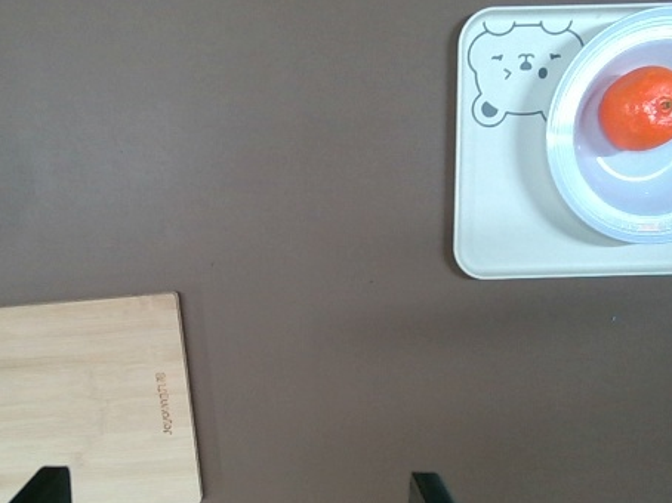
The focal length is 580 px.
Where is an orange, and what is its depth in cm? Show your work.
Position in the image: (646, 107)
Opposite edges: (627, 73), (666, 142)
Size in pixels = sqrt((666 - 627)^2 + (142 - 73)^2) = 79 px
Actual size ≈ 7.5 cm
Distance from the camera = focal length * actual size / size in pixels = 580 * 7.5 / 79 = 55.1 cm
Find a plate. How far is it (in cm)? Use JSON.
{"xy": [583, 178], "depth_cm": 58.3}
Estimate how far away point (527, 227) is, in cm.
59.1
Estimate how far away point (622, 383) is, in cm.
62.1
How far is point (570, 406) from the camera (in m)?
0.625
